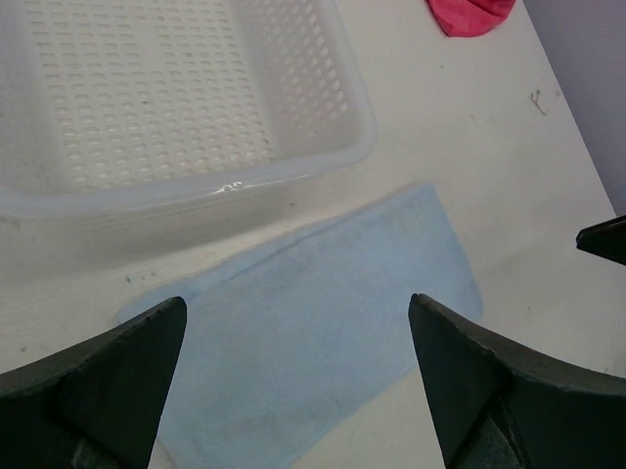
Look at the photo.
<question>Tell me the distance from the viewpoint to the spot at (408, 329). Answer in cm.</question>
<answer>39.7</answer>
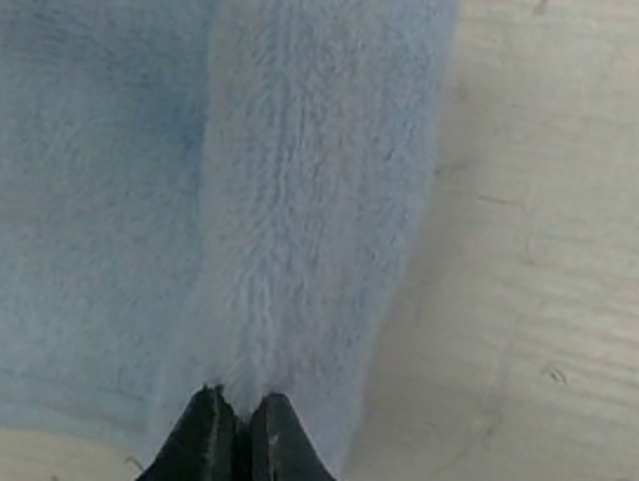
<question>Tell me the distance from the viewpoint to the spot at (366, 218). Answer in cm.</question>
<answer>16.6</answer>
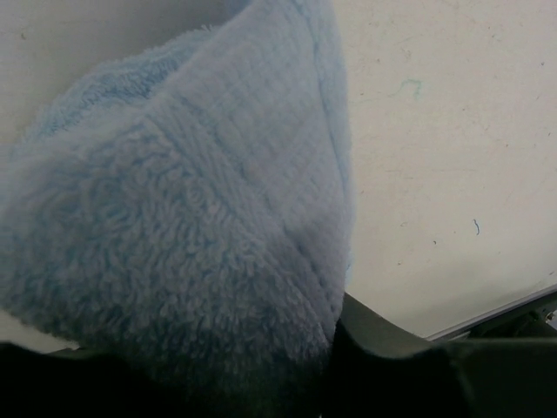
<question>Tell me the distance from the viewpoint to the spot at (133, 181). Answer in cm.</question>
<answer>6.8</answer>
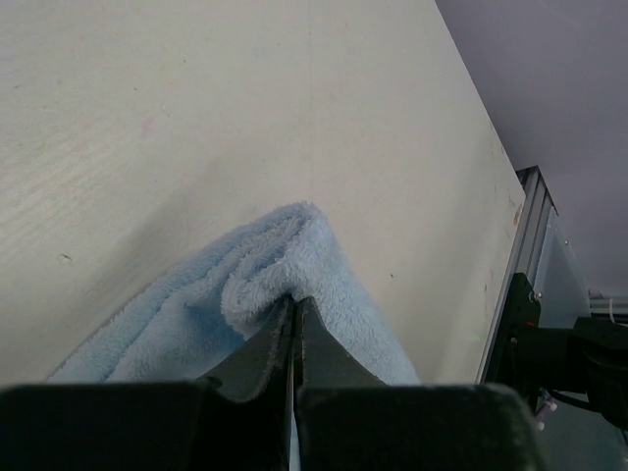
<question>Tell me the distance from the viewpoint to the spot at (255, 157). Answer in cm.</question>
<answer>23.4</answer>
